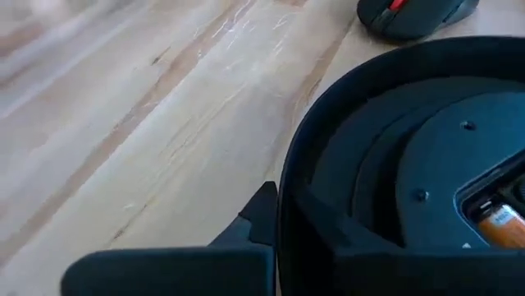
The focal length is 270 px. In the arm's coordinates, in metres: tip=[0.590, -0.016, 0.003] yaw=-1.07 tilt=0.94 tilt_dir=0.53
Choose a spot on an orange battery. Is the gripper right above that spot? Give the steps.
Orange battery: pixel (500, 220)
Spot straight below the gripper: (285, 212)
Gap right in the image ~ 0.073 m
Gap up in the image ~ -0.015 m
Image right, in the arm's axes = (cos(yaw), sin(yaw)) = (cos(-1.07), sin(-1.07)) = (0.480, -0.877)
Image up, in the arm's axes = (-sin(yaw), cos(yaw)) = (0.877, 0.480)
Move = gap right * image right + gap up * image up = 0.073 * (0.480, -0.877) + (-0.015) * (0.877, 0.480) = (0.022, -0.071) m
Target = tip + move = (0.590, -0.016) + (0.022, -0.071) = (0.612, -0.087) m
Distance to move = sqrt(0.022**2 + (-0.071)**2) = 0.074 m
Lined up (within 0.02 m)? 0.074 >= 0.02, so no
